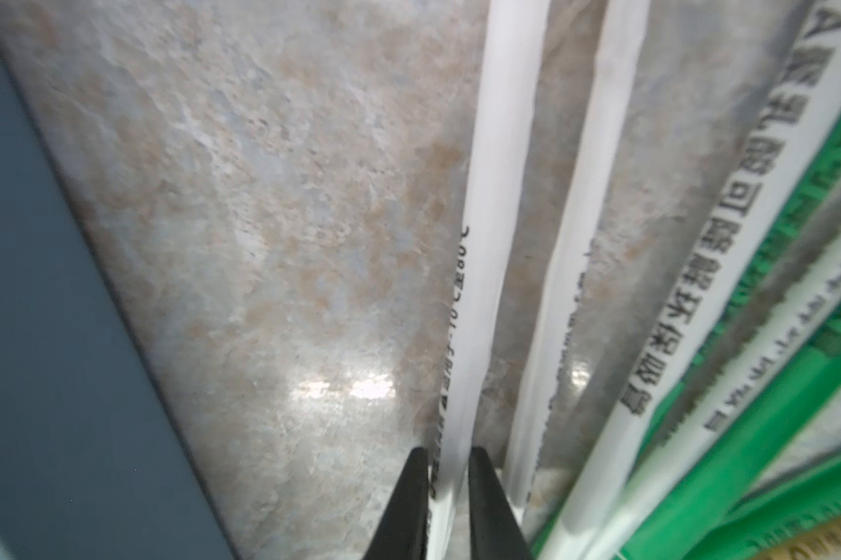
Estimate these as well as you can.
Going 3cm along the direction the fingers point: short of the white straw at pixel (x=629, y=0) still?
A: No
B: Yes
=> A
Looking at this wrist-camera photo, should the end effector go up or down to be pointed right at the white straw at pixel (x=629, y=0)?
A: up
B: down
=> A
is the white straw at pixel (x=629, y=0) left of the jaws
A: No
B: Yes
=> A
